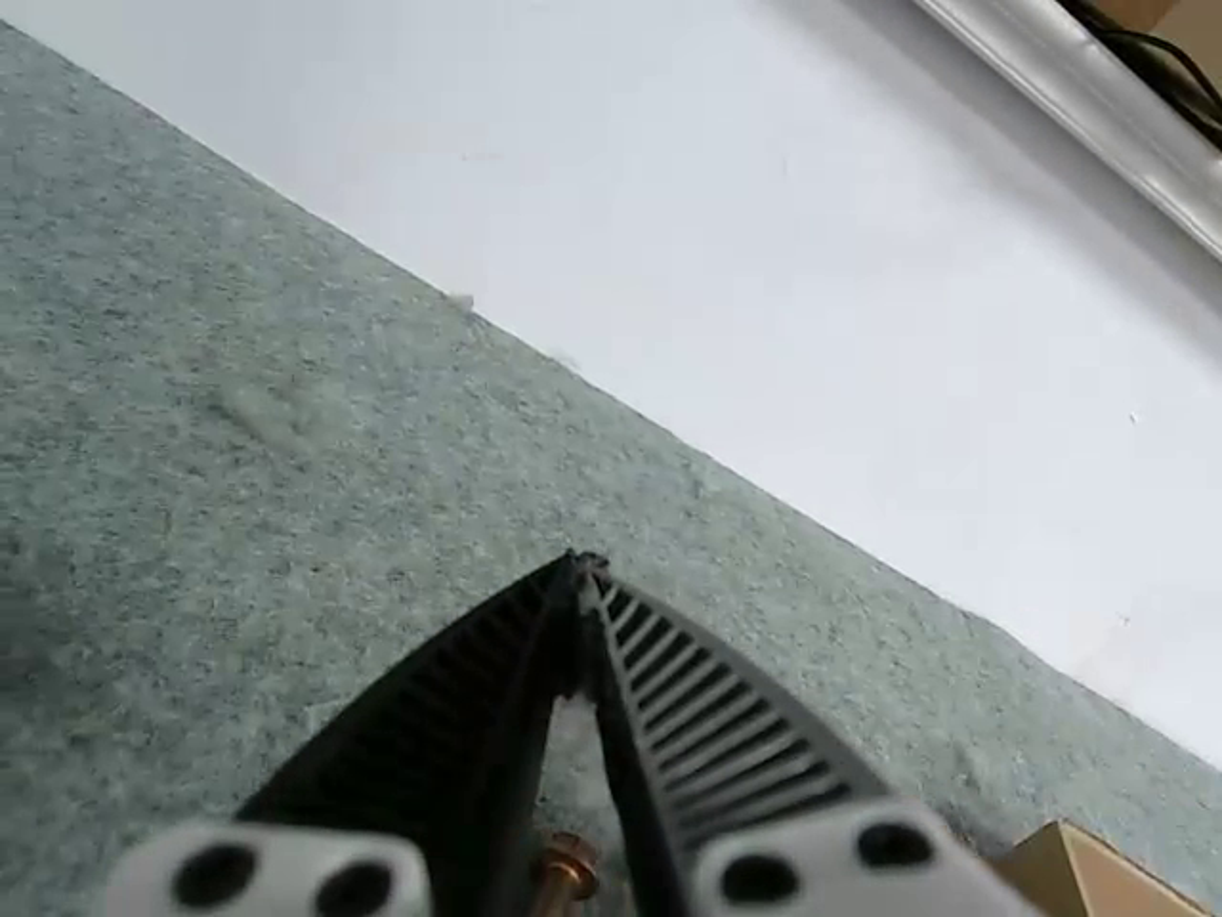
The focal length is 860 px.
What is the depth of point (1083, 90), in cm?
37.4
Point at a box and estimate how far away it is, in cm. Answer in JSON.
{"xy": [1075, 877], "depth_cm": 32.3}
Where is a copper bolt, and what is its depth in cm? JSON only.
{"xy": [569, 858], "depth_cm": 23.5}
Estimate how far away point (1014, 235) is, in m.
0.43
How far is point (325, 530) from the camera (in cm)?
28.7
